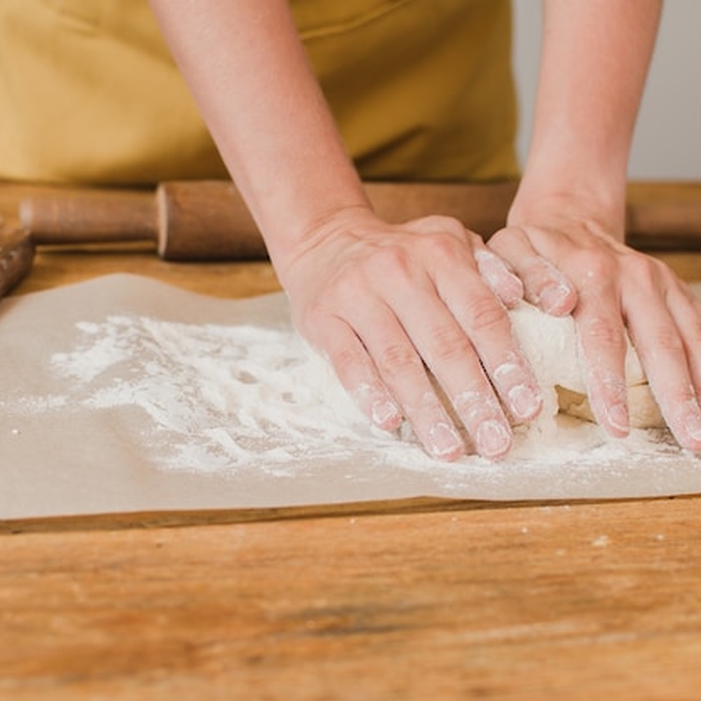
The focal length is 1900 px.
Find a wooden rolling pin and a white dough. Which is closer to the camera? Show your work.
Wooden rolling pin: pixel (242, 241), depth ≈ 113.3 cm
White dough: pixel (569, 368), depth ≈ 88.7 cm
Compare the depths: 88.7 < 113.3
Closer: white dough
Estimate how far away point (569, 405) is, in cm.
90.0
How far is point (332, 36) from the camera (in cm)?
119.4
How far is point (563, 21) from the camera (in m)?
1.056
